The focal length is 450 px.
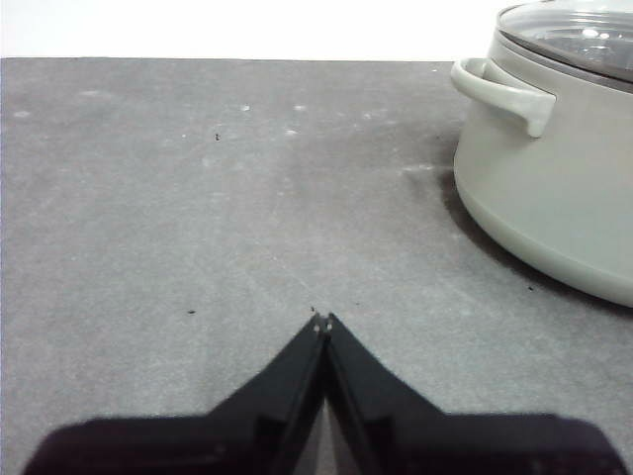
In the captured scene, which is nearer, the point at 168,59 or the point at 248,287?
the point at 248,287

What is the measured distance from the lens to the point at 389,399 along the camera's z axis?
83 mm

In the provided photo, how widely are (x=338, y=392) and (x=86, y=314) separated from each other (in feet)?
0.726

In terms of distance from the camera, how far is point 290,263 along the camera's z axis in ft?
1.012

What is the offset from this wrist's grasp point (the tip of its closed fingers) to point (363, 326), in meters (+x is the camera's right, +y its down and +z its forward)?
(0.024, 0.025, 0.134)

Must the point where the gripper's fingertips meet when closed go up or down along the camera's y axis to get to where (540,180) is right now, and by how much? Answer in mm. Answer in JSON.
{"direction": "up", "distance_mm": 61}

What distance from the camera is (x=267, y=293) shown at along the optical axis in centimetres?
28.4

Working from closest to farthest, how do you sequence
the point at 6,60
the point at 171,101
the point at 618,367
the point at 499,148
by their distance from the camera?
the point at 618,367 < the point at 499,148 < the point at 171,101 < the point at 6,60

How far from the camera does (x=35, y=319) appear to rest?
0.849 ft

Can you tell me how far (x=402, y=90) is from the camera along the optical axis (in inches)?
23.84

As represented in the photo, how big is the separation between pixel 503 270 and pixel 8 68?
26.32 inches

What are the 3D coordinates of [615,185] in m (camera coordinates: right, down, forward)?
(0.152, -0.027, 0.235)

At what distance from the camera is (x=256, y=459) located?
0.178 ft

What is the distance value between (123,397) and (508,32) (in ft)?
0.988

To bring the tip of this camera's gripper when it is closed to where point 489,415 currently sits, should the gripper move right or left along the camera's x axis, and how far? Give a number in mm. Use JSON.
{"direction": "right", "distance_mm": 21}

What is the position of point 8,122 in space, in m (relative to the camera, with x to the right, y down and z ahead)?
(-0.326, -0.120, 0.466)

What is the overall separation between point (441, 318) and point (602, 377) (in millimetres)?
89

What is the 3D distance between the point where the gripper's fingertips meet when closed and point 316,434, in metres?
0.104

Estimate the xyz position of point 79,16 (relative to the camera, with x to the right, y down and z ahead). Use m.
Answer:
(-0.343, -0.312, 0.633)

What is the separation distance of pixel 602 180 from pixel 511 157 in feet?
0.177

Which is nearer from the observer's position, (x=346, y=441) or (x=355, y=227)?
(x=346, y=441)

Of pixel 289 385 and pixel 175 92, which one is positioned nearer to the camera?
pixel 289 385

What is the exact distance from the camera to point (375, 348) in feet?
0.832

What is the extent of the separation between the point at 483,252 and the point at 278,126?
0.270 meters

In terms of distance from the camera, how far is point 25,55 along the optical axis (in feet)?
2.144

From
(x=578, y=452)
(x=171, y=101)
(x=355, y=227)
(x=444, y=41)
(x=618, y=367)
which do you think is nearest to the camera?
(x=578, y=452)

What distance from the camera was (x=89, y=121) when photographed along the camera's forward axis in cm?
47.8
